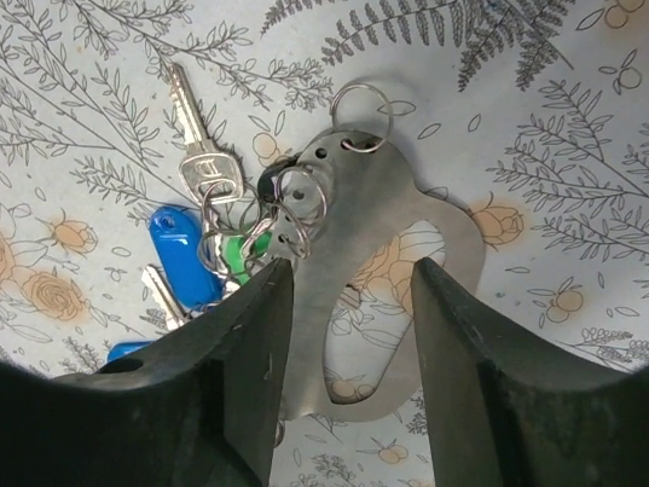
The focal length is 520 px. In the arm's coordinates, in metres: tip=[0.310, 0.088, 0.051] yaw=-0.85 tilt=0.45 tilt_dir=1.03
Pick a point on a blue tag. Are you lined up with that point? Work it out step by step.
Blue tag: at (193, 284)
Going straight down, the gripper lands at: (371, 199)
Gap right in the image: about -0.074 m
Gap up in the image: about -0.044 m
Image right, in the arm's axes = (cos(yaw), sin(yaw)) = (cos(-0.85), sin(-0.85)) = (0.660, -0.751)
Image up, in the arm's axes = (-sin(yaw), cos(yaw)) = (0.751, 0.660)
Move = gap right * image right + gap up * image up = -0.074 * (0.660, -0.751) + (-0.044) * (0.751, 0.660) = (-0.082, 0.027) m
Goal = tip + move = (0.310, 0.088) + (-0.082, 0.027) = (0.228, 0.115) m
Length of the move = sqrt((-0.082)^2 + 0.027^2) = 0.086 m
Lined up (within 0.02 m)? 0.086 >= 0.02, so no
